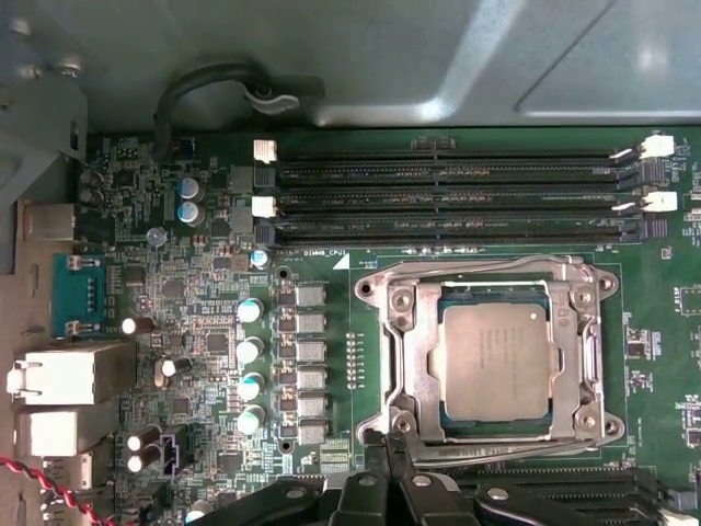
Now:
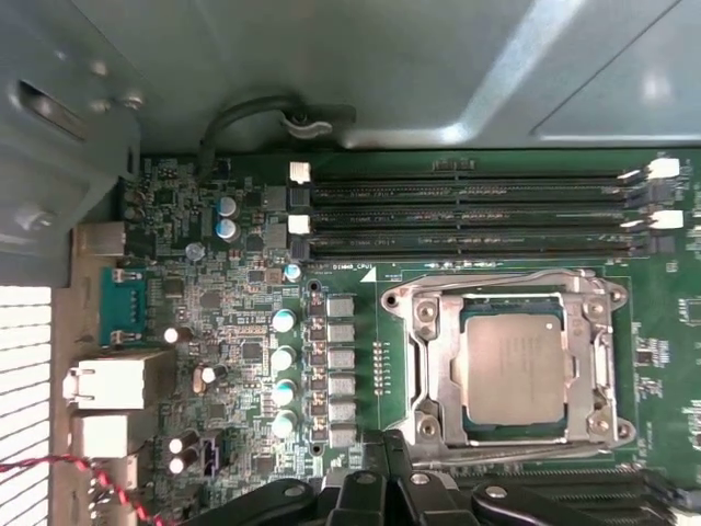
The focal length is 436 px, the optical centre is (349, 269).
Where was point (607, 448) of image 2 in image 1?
[594, 446]
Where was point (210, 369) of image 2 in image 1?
[171, 362]
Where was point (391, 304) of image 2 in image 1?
[365, 292]
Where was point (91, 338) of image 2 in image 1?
[41, 328]
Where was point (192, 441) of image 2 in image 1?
[153, 437]
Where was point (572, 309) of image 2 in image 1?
[558, 298]
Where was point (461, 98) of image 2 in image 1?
[436, 67]
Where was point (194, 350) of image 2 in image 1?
[156, 341]
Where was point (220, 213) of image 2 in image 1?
[182, 195]
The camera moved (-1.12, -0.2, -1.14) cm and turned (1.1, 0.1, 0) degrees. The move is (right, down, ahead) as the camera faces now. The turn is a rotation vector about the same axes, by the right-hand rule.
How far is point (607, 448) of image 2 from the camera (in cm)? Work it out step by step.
Same point in image 1: (594, 446)
Lens distortion: small
Without the rotation = (594, 446) rotated by (-1.1, -0.1, 0) degrees = (595, 456)
Parallax in x = 595 − 607 = -12 px
Pixels from centre = 595 − 349 = 246 px
Depth = (focal length × move right − pixels from centre × move ahead) ÷ parallax = (436 × (-1.12) − 246 × (-1.14)) ÷ (-12) = (-488.32 − (-280.44)) ÷ (-12) = -207.88 ÷ (-12) = 17.3 cm
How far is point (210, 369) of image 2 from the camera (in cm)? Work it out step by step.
Same point in image 1: (171, 362)
Lens distortion: small
Without the rotation = (171, 362) rotated by (-1.1, -0.1, 0) degrees = (169, 371)
Parallax in x = 169 − 210 = -41 px
Pixels from centre = 169 − 349 = -180 px
Depth = (focal length × move right − pixels from centre × move ahead) ÷ parallax = (436 × (-1.12) − (-180) × (-1.14)) ÷ (-41) = (-488.32 − 205.2) ÷ (-41) = -693.52 ÷ (-41) = 16.9 cm
